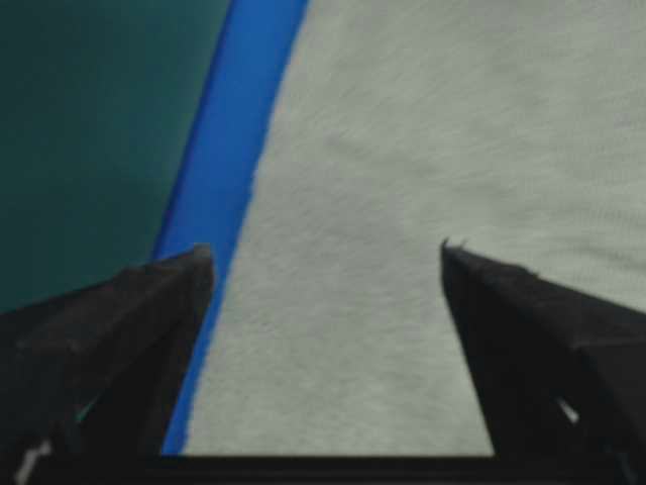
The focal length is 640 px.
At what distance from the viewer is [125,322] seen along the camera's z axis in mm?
106

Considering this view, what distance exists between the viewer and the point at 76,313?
105 mm

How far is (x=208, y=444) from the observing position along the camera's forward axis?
0.228 metres

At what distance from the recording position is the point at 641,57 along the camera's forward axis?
0.198 metres

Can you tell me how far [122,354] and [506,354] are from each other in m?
0.078

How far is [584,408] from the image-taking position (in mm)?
94

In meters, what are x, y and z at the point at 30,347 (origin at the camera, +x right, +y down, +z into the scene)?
(-0.040, 0.016, 0.092)

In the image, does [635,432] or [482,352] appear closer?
[635,432]

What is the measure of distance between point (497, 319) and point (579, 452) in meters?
0.035

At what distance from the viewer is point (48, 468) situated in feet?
0.275

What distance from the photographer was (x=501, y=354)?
137mm

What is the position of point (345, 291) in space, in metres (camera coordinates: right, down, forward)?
(0.012, 0.018, 0.220)

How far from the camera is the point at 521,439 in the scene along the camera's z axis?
123 mm

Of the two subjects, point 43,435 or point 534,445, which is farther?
point 534,445

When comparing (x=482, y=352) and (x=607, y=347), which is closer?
(x=607, y=347)

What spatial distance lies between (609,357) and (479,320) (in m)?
0.047

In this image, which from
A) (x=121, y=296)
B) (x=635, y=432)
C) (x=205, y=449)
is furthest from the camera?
(x=205, y=449)

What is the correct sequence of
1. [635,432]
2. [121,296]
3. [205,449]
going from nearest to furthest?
[635,432] < [121,296] < [205,449]

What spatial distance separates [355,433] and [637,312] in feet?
0.394

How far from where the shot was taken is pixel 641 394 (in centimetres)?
8.8

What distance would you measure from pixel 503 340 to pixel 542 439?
0.020m

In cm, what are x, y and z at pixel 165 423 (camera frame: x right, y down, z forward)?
(-3.0, 3.8, 13.1)
